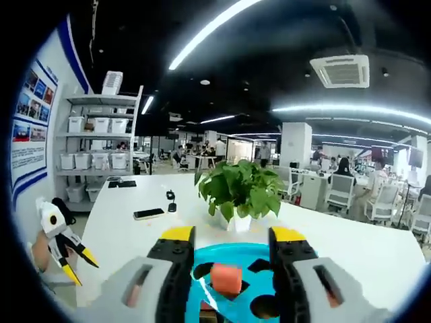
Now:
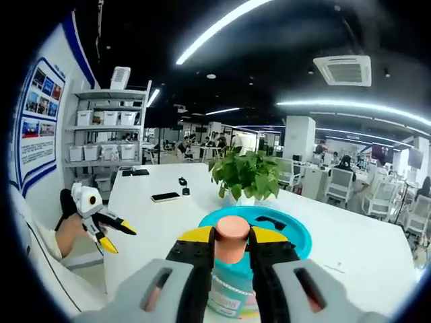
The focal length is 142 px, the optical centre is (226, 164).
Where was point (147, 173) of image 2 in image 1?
[135, 185]
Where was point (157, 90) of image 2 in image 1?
[152, 97]
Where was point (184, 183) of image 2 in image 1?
[172, 197]
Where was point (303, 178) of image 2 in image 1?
[301, 186]
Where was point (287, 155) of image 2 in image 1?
[284, 162]
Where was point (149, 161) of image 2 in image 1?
[143, 171]
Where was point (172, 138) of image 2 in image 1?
[167, 147]
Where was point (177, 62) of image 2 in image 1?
[170, 67]
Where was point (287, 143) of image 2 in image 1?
[283, 151]
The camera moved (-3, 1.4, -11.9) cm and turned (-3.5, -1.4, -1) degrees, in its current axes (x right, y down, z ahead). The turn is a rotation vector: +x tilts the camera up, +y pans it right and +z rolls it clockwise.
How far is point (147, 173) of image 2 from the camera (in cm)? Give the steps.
Match in image 1: (135, 185)
Lens distortion: too large to triangulate
Estimated depth ≈ 117.5 cm
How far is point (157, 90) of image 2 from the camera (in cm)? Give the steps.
Match in image 1: (152, 97)
Lens distortion: too large to triangulate
Estimated depth ≈ 361.3 cm
